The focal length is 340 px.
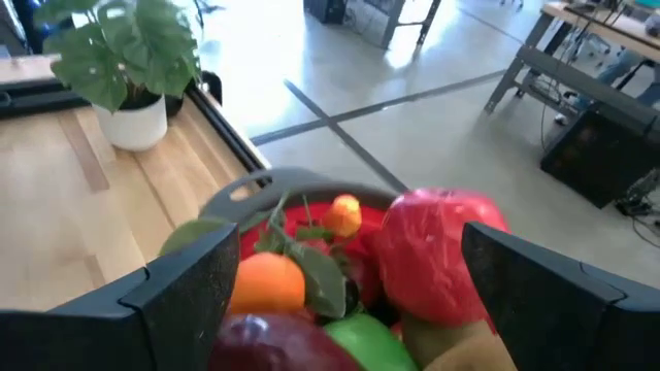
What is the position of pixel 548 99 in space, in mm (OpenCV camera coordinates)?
(1560, -599, 2352)

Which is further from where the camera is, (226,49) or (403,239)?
(226,49)

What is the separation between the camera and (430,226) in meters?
0.173

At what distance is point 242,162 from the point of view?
543mm

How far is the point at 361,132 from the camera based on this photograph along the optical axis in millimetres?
2121

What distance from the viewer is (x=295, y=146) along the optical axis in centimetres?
190.4

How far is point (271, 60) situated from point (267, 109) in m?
0.660

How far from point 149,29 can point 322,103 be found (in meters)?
1.930

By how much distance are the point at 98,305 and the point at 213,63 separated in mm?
2573

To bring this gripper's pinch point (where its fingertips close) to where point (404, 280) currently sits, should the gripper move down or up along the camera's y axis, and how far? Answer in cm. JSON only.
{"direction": "down", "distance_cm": 3.4}

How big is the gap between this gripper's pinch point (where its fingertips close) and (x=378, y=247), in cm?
9.6

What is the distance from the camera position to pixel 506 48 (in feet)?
12.526

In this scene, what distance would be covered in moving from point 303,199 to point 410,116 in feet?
7.423

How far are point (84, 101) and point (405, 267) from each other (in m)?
0.616

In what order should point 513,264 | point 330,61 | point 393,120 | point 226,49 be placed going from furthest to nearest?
point 330,61
point 226,49
point 393,120
point 513,264

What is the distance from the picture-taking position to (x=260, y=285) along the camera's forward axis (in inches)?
6.35

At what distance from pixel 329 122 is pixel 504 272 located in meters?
2.083

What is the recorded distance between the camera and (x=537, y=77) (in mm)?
2506

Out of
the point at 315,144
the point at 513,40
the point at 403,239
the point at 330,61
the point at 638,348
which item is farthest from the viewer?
the point at 513,40

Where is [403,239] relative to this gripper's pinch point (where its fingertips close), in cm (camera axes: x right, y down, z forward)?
(3.1, 1.1, 7.2)

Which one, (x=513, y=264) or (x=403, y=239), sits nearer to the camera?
(x=513, y=264)

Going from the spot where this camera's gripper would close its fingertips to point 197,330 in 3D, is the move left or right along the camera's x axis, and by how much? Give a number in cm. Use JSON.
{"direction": "left", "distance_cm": 4.1}

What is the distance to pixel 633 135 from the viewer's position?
5.848ft

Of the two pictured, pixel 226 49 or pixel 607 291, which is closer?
pixel 607 291

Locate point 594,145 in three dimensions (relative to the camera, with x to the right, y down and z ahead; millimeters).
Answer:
(1553, -223, 1931)

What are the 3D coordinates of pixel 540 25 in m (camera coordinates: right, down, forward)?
(1.402, -1.044, 2.182)

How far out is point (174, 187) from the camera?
1.590ft
